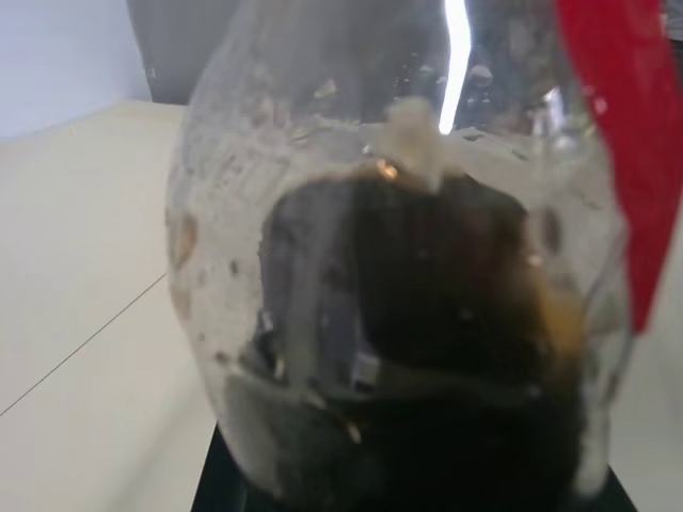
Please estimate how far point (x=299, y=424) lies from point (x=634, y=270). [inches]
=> Approximately 6.0 in
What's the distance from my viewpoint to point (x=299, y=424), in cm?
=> Approximately 7.0 cm
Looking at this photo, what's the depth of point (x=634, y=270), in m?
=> Approximately 0.161 m
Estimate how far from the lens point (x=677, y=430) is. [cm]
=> Approximately 18.0 cm
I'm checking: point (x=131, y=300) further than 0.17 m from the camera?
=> Yes
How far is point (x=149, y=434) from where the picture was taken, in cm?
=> Approximately 18.6 cm
